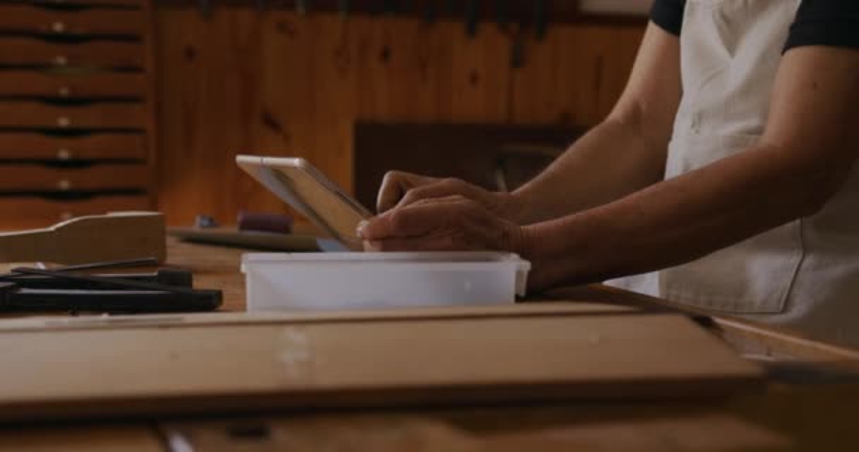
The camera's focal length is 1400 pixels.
Length of the white plastic container?
1) 0.15 meters
2) 0.08 meters
3) 0.26 meters
=> 3
